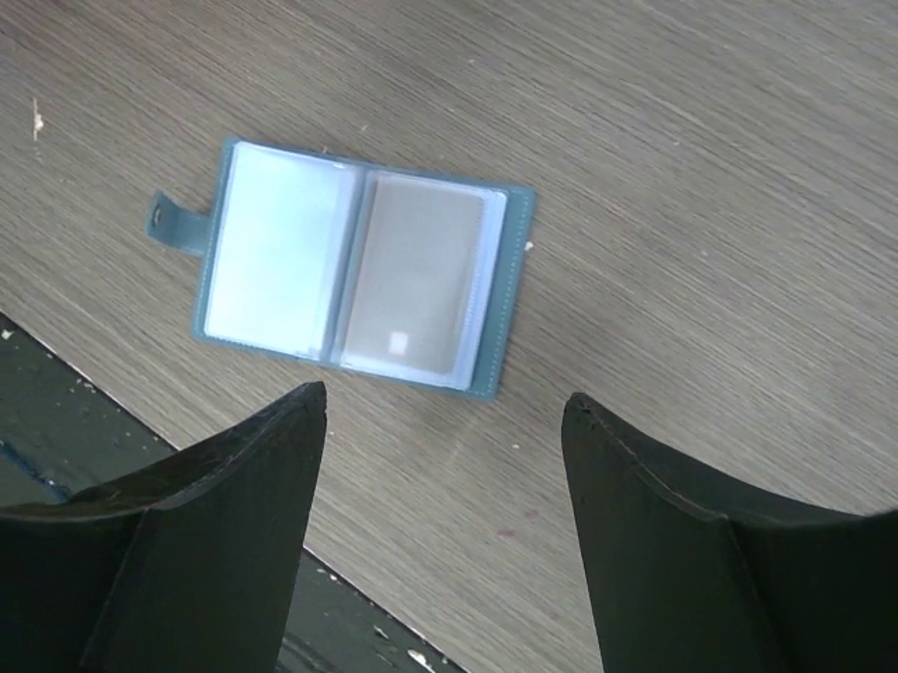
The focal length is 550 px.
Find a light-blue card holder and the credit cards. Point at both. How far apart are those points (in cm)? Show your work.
Light-blue card holder: at (358, 281), depth ≈ 26.5 cm
Credit cards: at (421, 281), depth ≈ 26.2 cm
Offset across the image ≈ 3.1 cm
Depth offset = 26.5 − 26.2 = 0.3 cm
Distance = √(offset across the image² + depth offset²) = √(3.1² + 0.3²) = 3.1 cm
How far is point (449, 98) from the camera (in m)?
0.269
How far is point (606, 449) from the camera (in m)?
0.107
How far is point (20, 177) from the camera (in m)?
0.301
